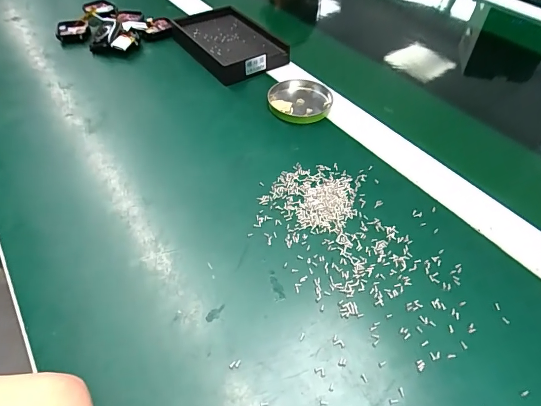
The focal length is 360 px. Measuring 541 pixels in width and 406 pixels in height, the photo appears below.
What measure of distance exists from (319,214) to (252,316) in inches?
3.75

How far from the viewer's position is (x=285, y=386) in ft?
0.664

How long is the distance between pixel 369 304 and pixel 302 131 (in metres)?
0.185

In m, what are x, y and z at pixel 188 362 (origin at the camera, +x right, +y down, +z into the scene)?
(-0.048, 0.093, 0.210)

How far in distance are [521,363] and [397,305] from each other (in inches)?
2.93

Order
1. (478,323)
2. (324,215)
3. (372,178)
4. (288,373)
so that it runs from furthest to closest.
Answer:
1. (372,178)
2. (324,215)
3. (478,323)
4. (288,373)

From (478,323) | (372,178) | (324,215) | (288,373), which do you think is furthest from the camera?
(372,178)

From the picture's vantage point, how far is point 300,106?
14.85 inches

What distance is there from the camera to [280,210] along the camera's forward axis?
0.931 feet

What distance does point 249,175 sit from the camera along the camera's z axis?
30.7 centimetres

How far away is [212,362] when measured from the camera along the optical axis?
0.210 m

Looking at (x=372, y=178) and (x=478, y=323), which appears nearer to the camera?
(x=478, y=323)

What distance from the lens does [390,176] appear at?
31.4 centimetres

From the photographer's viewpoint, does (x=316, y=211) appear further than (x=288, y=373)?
Yes

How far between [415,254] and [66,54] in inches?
18.17

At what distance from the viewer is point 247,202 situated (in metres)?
0.288

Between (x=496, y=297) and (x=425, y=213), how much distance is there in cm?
7.6

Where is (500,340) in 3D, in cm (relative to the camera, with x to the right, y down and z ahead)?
(14.1, 8.4, 22.1)

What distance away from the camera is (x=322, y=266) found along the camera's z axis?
253 mm

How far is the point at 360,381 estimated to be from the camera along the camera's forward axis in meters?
0.205

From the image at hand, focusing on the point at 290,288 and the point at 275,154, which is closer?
the point at 290,288

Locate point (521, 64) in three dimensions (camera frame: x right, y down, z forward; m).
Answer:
(0.477, -0.264, 0.684)

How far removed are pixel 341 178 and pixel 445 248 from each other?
96 millimetres
